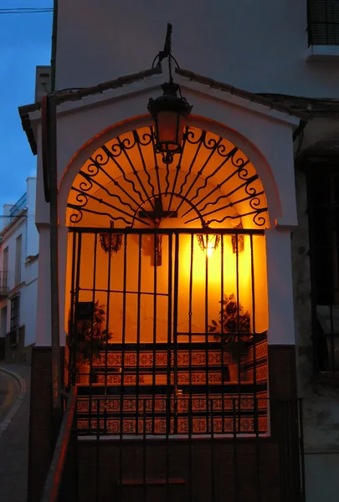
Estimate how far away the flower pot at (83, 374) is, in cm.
808.6
